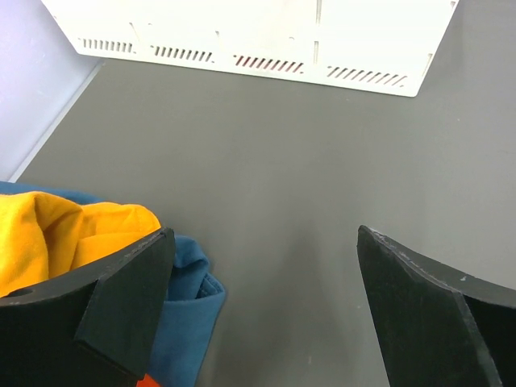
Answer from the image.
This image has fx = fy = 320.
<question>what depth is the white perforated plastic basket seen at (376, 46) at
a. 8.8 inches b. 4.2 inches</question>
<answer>a.</answer>
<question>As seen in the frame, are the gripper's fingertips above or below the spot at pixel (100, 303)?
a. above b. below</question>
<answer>a.</answer>
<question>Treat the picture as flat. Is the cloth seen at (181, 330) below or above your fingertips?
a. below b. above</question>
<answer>a.</answer>
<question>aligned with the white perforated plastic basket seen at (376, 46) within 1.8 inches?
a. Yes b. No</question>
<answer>b.</answer>
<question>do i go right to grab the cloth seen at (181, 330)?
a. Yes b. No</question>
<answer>b.</answer>
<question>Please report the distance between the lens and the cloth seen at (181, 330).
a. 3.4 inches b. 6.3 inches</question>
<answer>b.</answer>
